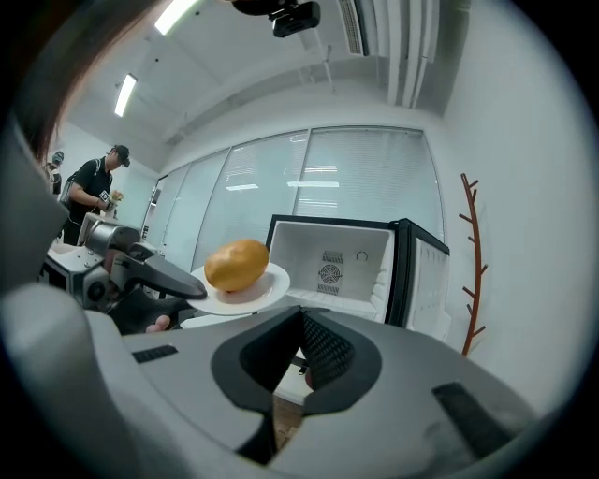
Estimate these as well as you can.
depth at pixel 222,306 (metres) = 0.135
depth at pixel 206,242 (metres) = 1.316
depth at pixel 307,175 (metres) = 1.083
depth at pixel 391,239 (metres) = 0.347
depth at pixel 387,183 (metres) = 0.871
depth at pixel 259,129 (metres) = 1.414
